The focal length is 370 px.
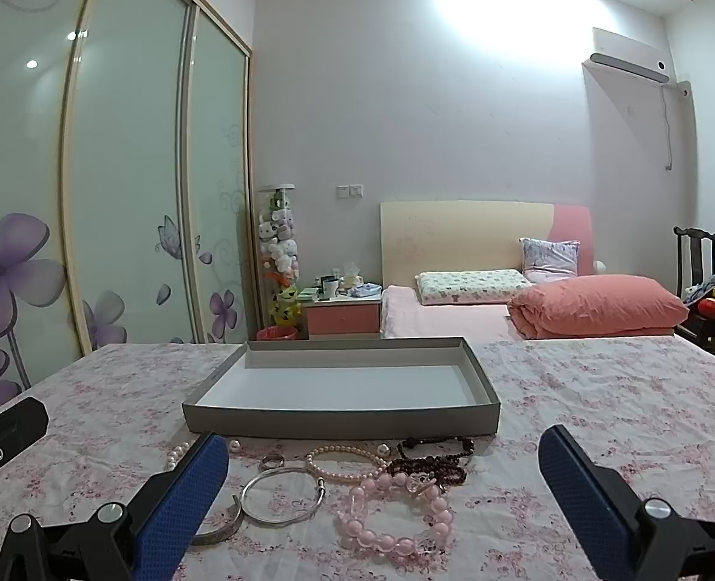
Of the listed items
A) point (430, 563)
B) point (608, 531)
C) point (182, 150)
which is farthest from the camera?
point (182, 150)

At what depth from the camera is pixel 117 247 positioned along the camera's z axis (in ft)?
3.902

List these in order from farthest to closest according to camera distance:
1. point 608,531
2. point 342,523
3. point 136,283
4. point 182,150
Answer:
point 182,150 > point 136,283 > point 342,523 > point 608,531

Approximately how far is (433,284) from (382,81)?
4.722ft

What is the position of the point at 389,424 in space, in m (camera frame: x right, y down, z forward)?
(0.029, 0.124, 0.333)

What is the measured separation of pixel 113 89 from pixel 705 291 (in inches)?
129.89

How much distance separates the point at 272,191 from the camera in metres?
2.346

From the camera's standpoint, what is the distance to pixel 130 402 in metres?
0.427

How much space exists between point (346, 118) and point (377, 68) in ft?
1.421

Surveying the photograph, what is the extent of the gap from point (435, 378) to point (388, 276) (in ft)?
6.490

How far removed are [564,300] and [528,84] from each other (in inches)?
72.35

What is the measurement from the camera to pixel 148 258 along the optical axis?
54.85 inches

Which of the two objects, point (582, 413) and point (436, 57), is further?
point (436, 57)

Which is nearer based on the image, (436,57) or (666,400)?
(666,400)

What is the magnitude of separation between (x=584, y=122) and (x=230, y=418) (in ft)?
9.499

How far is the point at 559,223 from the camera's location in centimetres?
227.4

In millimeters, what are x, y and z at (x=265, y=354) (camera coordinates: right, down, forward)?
(-139, 94, 547)

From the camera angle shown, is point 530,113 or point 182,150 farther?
point 530,113

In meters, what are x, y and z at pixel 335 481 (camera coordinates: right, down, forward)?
(-0.020, 0.158, 0.283)

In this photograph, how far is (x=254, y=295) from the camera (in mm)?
2552

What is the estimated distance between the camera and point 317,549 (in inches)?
8.17

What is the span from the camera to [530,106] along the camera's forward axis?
2211 mm

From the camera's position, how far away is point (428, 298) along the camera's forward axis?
2013 mm
